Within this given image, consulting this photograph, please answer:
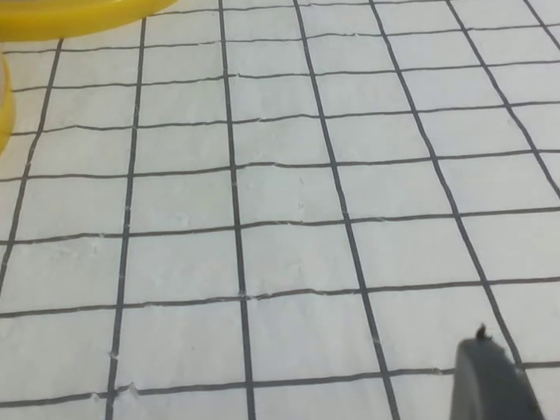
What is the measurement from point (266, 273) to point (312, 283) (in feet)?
0.063

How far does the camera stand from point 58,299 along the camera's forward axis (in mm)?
281

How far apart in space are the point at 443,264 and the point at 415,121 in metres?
0.099

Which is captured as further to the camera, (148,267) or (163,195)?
(163,195)

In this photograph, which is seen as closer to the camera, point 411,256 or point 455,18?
point 411,256

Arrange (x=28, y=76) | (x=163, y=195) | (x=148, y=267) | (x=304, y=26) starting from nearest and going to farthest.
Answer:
(x=148, y=267)
(x=163, y=195)
(x=28, y=76)
(x=304, y=26)

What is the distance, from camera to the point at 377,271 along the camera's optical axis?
11.47 inches

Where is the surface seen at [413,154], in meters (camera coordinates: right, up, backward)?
(0.064, 0.027, -0.347)

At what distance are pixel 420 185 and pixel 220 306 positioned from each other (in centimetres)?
11.3

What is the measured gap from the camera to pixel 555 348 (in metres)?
0.264

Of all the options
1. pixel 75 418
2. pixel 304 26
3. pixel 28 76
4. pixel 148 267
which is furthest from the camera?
pixel 304 26

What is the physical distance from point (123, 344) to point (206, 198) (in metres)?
0.086

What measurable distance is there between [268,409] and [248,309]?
0.146ft

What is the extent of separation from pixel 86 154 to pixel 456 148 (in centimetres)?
17.8

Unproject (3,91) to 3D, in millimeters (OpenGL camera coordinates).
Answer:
(-138, 59, -357)

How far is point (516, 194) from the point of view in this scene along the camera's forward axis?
1.070 feet

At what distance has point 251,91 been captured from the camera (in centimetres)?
38.8

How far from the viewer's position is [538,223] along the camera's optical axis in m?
0.312

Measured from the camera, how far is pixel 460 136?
358 millimetres

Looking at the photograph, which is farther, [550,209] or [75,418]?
[550,209]

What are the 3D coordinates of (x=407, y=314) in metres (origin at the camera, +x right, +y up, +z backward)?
(0.049, -0.040, -0.276)

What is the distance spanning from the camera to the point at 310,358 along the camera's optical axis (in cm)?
26.0

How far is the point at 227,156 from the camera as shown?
13.65 inches
